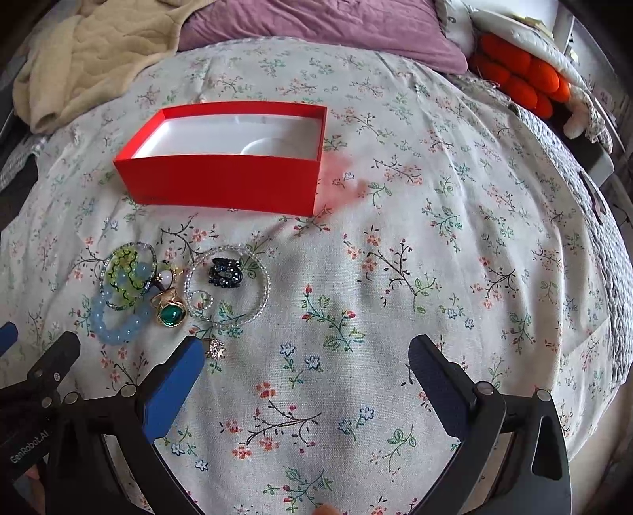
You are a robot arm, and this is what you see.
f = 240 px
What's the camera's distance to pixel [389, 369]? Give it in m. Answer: 0.143 metres
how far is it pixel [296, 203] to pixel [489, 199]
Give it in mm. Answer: 231 millimetres
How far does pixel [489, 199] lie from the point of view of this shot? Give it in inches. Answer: 8.9 inches
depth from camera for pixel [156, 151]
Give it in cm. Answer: 18.0 centimetres
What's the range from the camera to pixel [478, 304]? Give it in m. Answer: 0.167 metres
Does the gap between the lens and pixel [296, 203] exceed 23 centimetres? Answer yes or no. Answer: no
